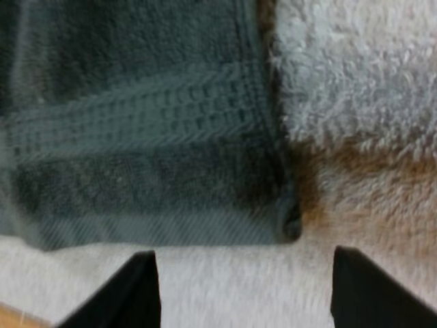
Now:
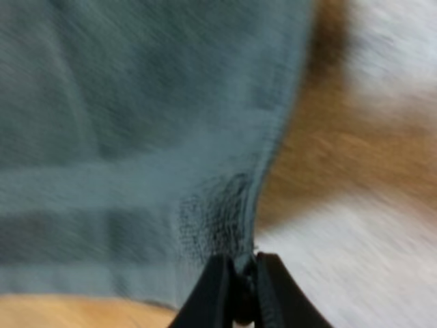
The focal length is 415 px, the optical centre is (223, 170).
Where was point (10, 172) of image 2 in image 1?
out of view
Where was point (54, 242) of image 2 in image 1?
out of view
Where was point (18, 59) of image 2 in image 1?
out of view
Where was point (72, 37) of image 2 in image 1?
out of view
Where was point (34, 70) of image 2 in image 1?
out of view
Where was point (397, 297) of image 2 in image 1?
out of view
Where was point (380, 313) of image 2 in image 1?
out of view
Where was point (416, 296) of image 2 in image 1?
out of view
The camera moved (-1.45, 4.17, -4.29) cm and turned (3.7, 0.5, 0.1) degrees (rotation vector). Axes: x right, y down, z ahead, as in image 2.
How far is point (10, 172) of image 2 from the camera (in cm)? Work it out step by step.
Match in image 1: out of view, so can't triangulate
Depth by eye: about 21.1 cm
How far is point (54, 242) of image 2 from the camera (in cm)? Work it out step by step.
Match in image 1: out of view, so can't triangulate
Depth by eye: about 21.8 cm
